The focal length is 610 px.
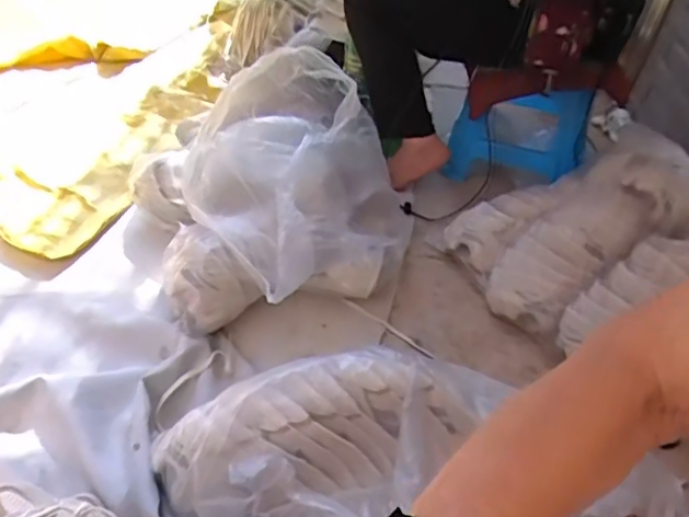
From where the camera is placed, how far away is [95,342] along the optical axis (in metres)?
0.959

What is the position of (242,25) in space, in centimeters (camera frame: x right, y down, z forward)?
(-29.8, -68.0, 178.0)

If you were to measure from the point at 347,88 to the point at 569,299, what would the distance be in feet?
1.880

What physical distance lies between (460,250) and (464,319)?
159 mm

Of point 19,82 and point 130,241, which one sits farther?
point 19,82

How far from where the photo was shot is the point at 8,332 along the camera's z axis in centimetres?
98.4

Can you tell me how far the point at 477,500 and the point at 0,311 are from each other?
38.23 inches

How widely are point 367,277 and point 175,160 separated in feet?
1.433

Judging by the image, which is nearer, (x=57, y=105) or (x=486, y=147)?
(x=486, y=147)

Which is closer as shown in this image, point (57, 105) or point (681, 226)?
point (681, 226)

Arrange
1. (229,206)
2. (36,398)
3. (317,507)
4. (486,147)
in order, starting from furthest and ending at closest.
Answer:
1. (486,147)
2. (229,206)
3. (36,398)
4. (317,507)

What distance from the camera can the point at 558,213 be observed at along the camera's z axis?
1.127 meters

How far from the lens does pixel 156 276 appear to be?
43.78 inches

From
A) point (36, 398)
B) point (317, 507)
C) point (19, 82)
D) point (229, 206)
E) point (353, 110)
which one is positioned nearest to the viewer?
point (317, 507)

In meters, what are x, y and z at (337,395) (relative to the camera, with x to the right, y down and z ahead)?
(-0.008, 0.169, 0.749)

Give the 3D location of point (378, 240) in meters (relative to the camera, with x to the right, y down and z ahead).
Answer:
(0.062, -0.033, 1.110)

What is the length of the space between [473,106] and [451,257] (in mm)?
459

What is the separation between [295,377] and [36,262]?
62.4 cm

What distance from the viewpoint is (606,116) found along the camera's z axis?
1808 mm

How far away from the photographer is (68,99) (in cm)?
176.5

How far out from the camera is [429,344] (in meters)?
1.076

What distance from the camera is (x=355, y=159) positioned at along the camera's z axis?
1.148m

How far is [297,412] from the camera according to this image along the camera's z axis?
722mm
